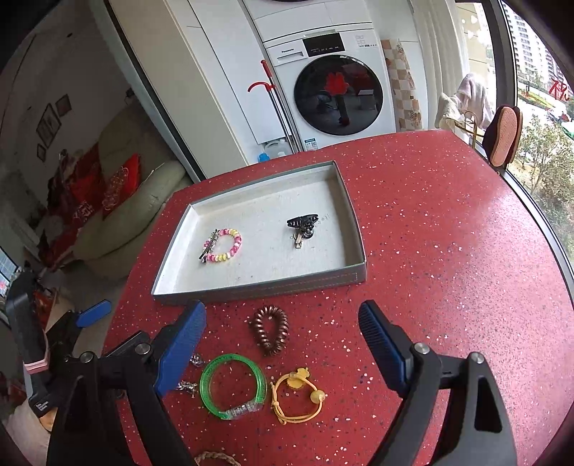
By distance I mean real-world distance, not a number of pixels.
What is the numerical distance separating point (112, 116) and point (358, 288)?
99.49 inches

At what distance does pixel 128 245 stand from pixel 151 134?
2.497 feet

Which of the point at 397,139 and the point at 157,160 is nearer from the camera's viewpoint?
the point at 397,139

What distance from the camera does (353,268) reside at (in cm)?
20.6

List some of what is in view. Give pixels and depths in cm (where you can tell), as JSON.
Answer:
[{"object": "pink-and-yellow beaded bracelet", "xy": [224, 247]}, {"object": "speckled red round table", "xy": [431, 251], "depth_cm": 21.7}, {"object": "brown spiral coil hair tie", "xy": [271, 333]}, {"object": "translucent green plastic bangle", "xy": [233, 385]}]

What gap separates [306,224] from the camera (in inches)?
11.28

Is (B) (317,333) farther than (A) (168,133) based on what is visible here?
No

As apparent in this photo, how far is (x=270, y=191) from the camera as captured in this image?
0.387 meters

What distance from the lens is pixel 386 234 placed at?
255 mm

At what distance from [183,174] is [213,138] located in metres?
0.302

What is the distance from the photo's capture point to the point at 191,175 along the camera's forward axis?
1159 millimetres

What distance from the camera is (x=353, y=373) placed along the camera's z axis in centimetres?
17.0

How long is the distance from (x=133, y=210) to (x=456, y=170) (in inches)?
47.00

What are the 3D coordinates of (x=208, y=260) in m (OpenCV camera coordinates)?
(-0.113, 0.025, 0.331)

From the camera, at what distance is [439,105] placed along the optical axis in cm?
57.1

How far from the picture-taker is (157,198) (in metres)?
0.872

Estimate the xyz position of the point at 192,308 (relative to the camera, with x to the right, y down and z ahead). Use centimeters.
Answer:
(-4.5, 3.3, 10.3)
